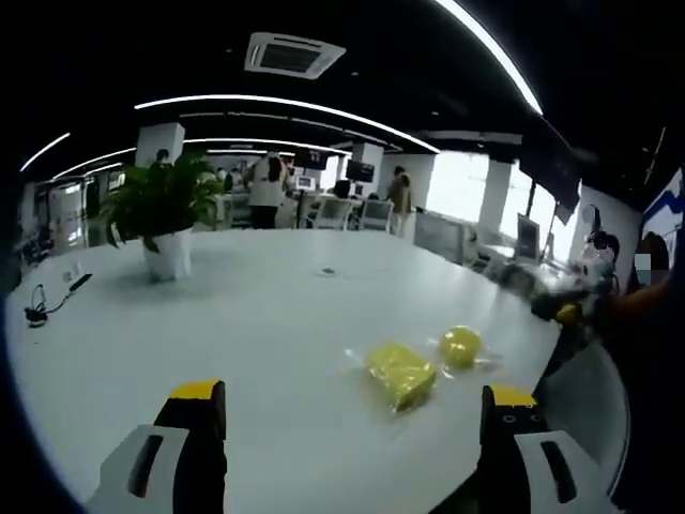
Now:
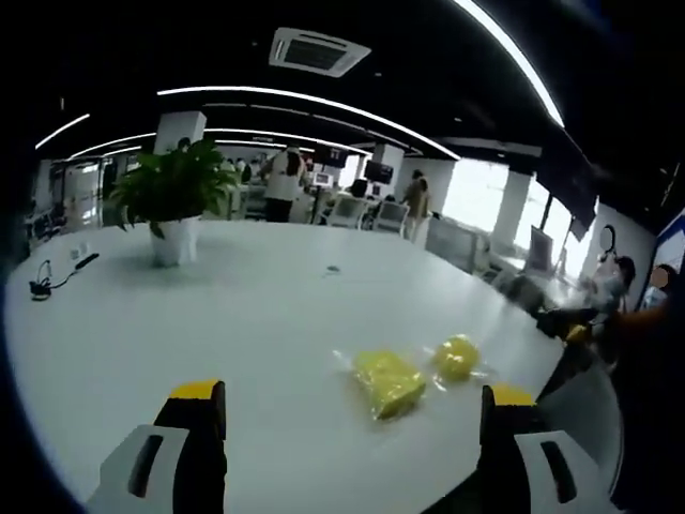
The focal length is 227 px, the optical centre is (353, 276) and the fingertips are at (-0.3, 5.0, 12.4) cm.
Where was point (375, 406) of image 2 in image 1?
[391, 399]
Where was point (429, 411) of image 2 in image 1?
[441, 400]
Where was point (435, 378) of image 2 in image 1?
[442, 367]
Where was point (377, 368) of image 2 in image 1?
[390, 362]
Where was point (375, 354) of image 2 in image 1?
[384, 349]
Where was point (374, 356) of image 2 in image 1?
[384, 351]
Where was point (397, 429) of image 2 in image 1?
[412, 420]
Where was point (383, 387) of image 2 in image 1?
[397, 380]
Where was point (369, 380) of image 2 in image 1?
[383, 375]
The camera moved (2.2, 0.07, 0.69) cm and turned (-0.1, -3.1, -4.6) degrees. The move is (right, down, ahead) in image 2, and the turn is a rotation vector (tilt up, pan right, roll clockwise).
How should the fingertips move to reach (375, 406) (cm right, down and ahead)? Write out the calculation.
Match in image 1: (391, 399)
Lens distortion: large, but it mostly cancels out here
Without the rotation = (391, 399) rotated by (0.1, 3.1, 4.6) degrees = (394, 403)
Shift in x = 394 - 375 = 19 px
Pixels from centre = 394 - 353 = 41 px
Depth = (focal length * move right - pixels from centre * move ahead) / shift = (227 * 2.2 - 41 * 0.69) / 19 = (499.4 - 28.29) / 19 = 471.11 / 19 = 24.8 cm
Right of the camera ≈ 2.6 cm
Down from the camera ≈ 16.1 cm
Offset = (right, down, depth) - fingertips = (2.6, 16.1, 24.8) - (-0.3, 5.0, 12.4) = (2.9, 11.1, 12.4) cm
Would the fingertips close on that exact spot? no
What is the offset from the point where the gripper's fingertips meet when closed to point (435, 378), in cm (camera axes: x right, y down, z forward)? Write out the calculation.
Match in image 1: (442, 367)
Lens distortion: too large to triangulate
Depth ≈ 32.5 cm
Right of the camera ≈ 13.2 cm
Down from the camera ≈ 16.5 cm
Offset = (right, down, depth) - fingertips = (13.2, 16.5, 32.5) - (-0.3, 5.0, 12.4) = (13.5, 11.5, 20.1) cm
Would the fingertips close on that exact spot? no
